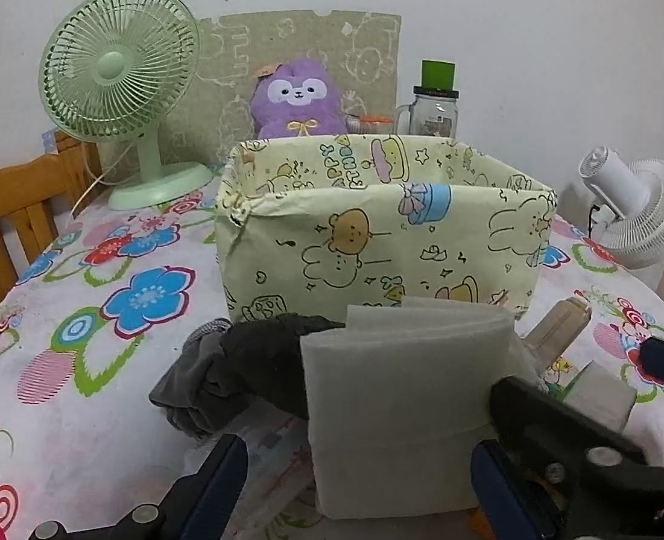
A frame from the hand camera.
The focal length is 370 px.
Estimate depth: the surface at [146, 184].
A: 0.50 m B: 0.82 m
-> A
What is the distance between the surface at [614, 300] and the surface at [322, 75], measured point to point?
A: 0.91 m B: 1.58 m C: 0.53 m
-> C
please estimate depth for the surface at [330, 148]
A: 0.30 m B: 0.67 m C: 0.20 m D: 0.45 m
-> A
